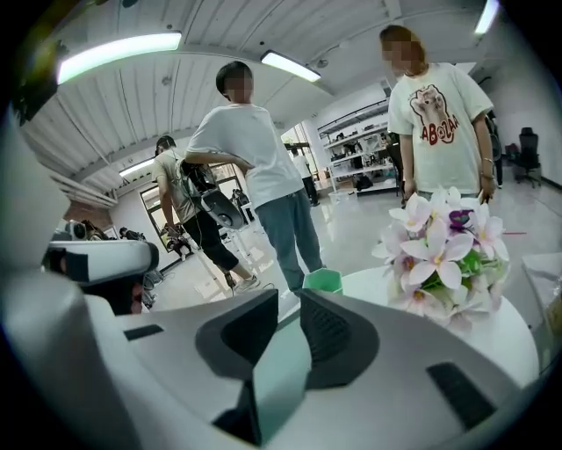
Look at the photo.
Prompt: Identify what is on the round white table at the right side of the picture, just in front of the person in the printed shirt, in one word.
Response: Flowers

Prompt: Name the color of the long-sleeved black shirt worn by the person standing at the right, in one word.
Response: White; it's a short-sleeved shirt, not a long-sleeved black one.

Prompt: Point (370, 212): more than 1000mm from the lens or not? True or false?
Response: true

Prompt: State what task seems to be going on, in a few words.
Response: Unclear; possibly a robot gripper demonstration

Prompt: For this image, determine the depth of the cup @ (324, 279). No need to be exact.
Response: 217mm

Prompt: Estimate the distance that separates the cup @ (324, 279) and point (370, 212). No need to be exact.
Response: 2236mm

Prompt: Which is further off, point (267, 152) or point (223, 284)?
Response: point (223, 284)

